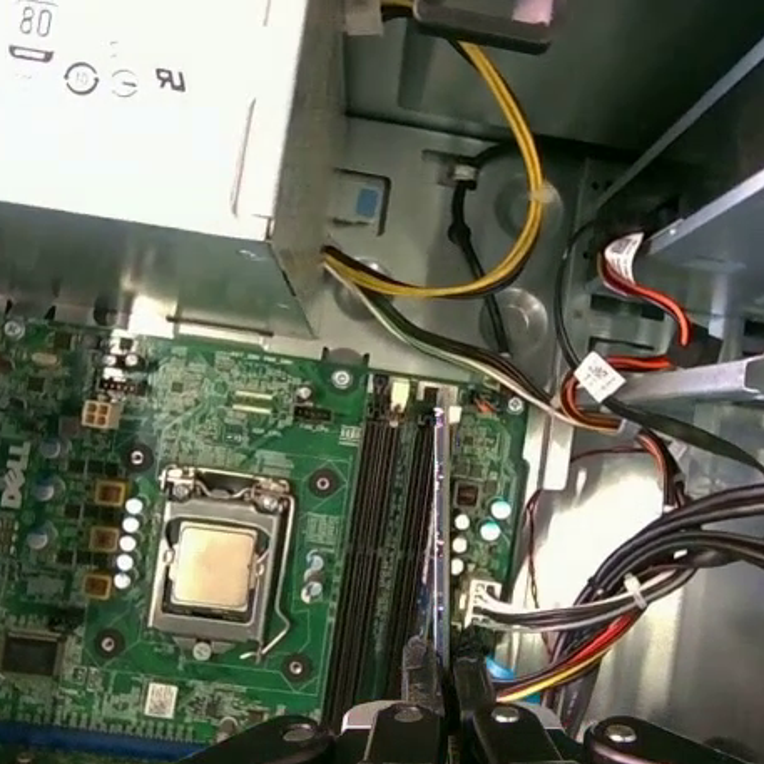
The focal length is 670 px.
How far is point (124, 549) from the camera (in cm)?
25.6
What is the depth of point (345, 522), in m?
0.270
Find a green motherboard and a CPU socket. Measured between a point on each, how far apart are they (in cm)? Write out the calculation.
Green motherboard: at (144, 502), depth ≈ 26.2 cm
CPU socket: at (226, 534), depth ≈ 26.1 cm
Gap across the image ≈ 3.5 cm
Depth gap = 26.2 - 26.1 = 0.1 cm
Total distance = √(gap across the image² + depth gap²) = √(3.5² + 0.1²) = 3.5 cm
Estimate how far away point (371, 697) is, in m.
0.265
